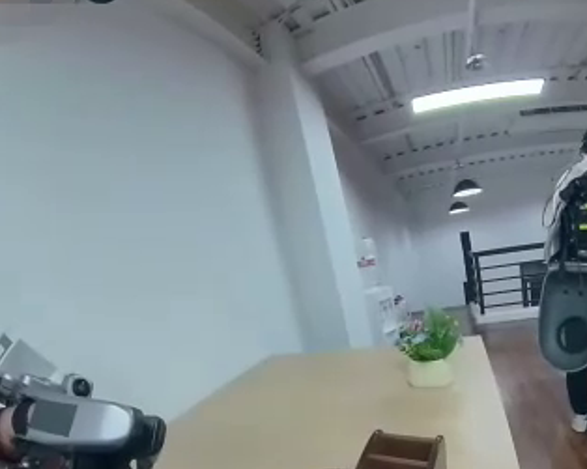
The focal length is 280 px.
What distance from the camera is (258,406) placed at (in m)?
0.647

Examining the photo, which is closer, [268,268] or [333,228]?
[268,268]

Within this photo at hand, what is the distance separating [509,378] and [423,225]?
9.529 feet

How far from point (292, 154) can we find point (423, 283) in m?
3.085

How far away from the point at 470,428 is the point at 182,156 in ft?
3.846

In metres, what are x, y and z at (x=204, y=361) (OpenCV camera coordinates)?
(-0.308, 0.399, 0.867)

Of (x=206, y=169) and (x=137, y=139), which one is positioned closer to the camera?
(x=137, y=139)

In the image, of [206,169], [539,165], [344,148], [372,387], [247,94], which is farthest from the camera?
[539,165]

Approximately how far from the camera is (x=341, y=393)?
0.603 m

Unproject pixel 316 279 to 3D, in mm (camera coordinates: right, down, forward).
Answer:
(119, 230, 1477)

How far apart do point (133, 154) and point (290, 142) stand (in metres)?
0.849

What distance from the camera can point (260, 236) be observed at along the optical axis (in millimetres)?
1300

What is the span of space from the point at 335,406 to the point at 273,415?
0.503 ft

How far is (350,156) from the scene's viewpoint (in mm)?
2685

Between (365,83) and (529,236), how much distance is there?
3.027 m

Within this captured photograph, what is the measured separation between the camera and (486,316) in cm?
248.6

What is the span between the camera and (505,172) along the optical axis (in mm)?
3499

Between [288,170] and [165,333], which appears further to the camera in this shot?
[288,170]

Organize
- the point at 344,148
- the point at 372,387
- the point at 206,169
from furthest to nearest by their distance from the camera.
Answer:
the point at 344,148
the point at 206,169
the point at 372,387

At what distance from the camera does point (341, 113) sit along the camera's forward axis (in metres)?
2.763

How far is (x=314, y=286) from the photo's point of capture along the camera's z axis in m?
1.478

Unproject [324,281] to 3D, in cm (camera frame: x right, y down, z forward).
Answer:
(15.7, 23.8, 145.9)

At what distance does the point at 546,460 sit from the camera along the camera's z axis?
1.967 ft
